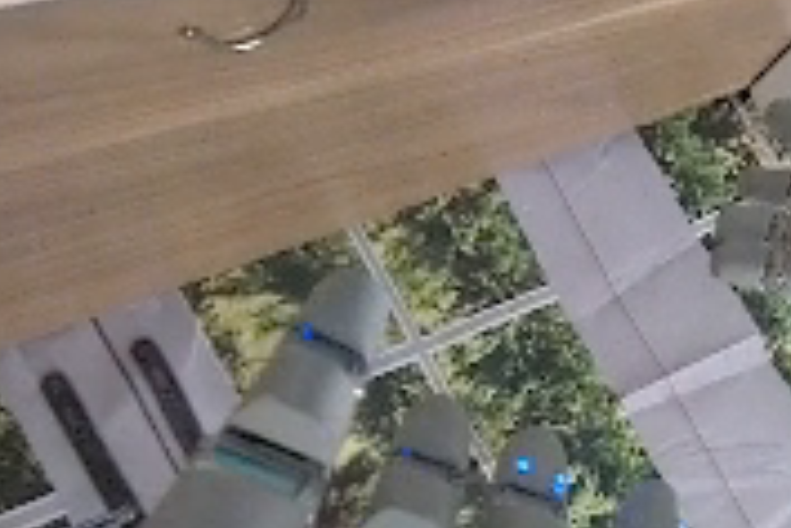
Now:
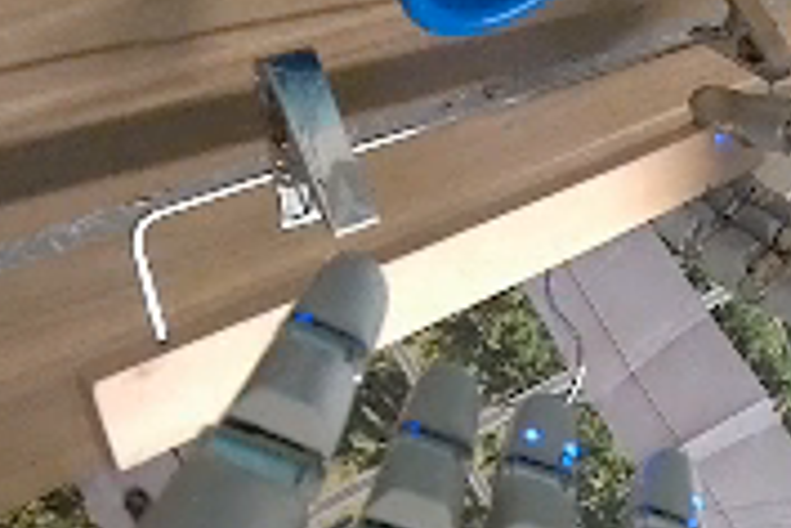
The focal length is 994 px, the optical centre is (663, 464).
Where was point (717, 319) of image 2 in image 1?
[708, 248]
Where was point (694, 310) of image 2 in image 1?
[685, 236]
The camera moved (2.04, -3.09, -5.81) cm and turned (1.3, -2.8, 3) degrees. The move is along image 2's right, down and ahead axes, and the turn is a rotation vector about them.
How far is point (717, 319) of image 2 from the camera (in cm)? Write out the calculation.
Same point in image 1: (708, 248)
Lens distortion: small, but non-square pixels can throw off triangulation
Depth by eye: about 86.0 cm
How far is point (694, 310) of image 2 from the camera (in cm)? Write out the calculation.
Same point in image 1: (685, 236)
Lens distortion: small, but non-square pixels can throw off triangulation
Depth by eye: about 85.2 cm
